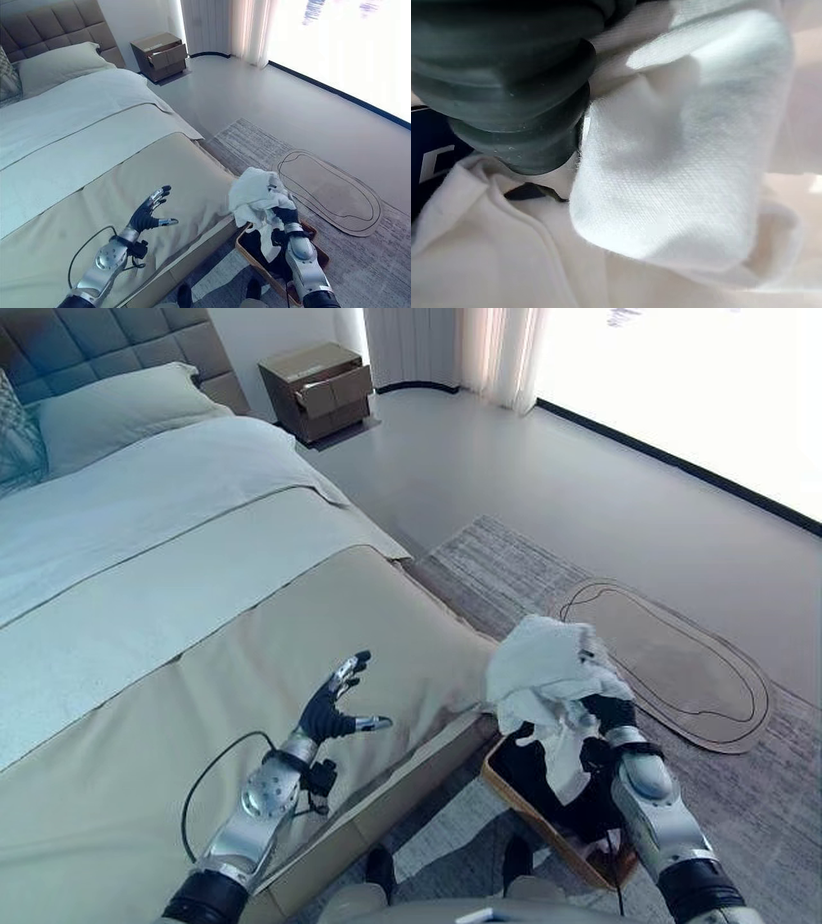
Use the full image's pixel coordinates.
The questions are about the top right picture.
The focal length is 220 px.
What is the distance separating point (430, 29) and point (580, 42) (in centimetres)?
3.9

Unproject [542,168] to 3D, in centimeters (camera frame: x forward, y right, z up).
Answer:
(7.8, -2.6, -0.5)

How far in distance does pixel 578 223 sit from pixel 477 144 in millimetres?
36

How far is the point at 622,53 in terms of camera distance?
66 mm

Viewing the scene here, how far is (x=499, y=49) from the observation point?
4.2 cm

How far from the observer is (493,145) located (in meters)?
0.060

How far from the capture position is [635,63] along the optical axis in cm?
6.6

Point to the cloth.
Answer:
[694, 142]

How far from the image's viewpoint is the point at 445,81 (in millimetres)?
50

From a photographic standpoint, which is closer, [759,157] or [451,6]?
[451,6]

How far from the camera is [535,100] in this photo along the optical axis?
0.052 m

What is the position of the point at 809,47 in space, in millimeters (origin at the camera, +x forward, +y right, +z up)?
(101, 85, 47)

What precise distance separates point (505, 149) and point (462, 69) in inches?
0.85

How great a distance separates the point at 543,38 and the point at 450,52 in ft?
0.056

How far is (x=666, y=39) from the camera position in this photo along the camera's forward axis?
6.1 cm

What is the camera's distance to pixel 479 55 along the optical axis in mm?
42

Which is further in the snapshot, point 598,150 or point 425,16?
point 598,150
